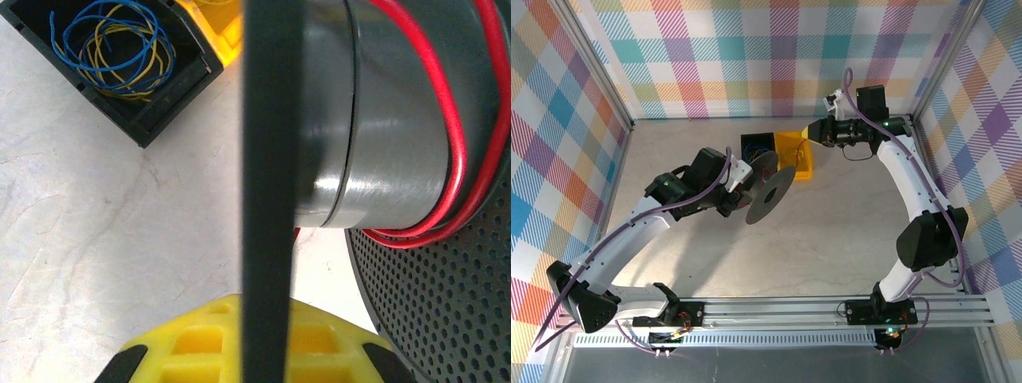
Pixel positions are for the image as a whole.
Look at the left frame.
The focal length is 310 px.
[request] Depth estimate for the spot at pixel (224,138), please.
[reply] Roughly 34.5 centimetres.
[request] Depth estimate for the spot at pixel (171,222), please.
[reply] Roughly 33.0 centimetres.
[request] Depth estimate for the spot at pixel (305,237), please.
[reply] Roughly 32.2 centimetres.
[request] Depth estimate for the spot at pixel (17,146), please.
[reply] Roughly 35.3 centimetres.
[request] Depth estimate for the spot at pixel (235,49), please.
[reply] Roughly 32.7 centimetres.
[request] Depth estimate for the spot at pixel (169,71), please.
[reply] Roughly 33.5 centimetres.
